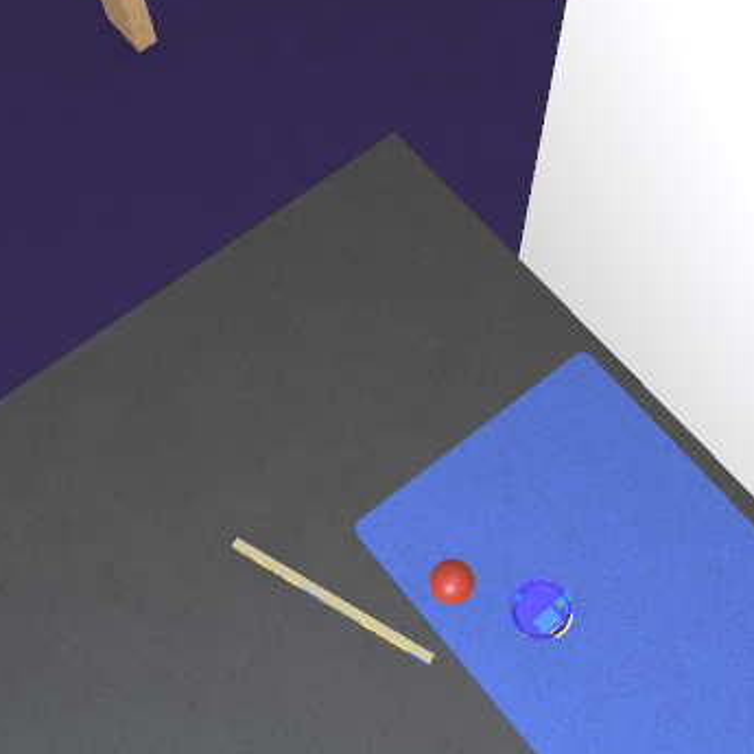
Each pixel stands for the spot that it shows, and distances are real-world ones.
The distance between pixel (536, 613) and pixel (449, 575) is 4in.
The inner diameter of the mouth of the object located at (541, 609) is 2in.
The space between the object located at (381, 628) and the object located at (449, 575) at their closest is 2in.
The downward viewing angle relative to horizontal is 65 deg.
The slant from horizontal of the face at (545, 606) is 1 deg.
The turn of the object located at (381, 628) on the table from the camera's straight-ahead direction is 55 deg.
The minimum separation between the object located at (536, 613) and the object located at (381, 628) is 3in.
